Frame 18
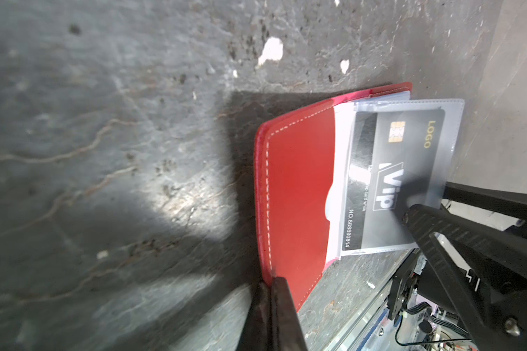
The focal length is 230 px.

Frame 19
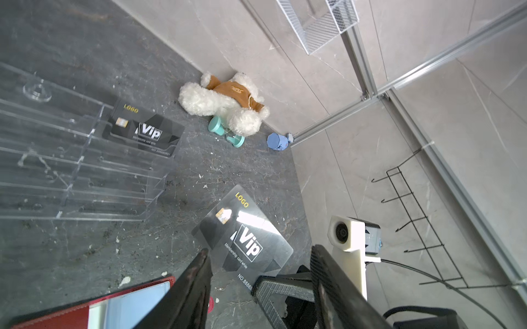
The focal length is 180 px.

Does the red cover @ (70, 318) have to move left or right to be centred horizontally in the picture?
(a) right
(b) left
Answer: a
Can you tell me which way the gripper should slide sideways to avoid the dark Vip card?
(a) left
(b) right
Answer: b
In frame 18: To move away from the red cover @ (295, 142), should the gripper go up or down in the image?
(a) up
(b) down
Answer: b
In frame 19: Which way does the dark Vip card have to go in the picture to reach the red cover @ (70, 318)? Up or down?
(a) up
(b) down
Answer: b
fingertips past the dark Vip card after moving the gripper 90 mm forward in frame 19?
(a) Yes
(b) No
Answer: b
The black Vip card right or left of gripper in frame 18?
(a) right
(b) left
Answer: a
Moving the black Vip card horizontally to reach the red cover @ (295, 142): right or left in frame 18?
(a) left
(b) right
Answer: a
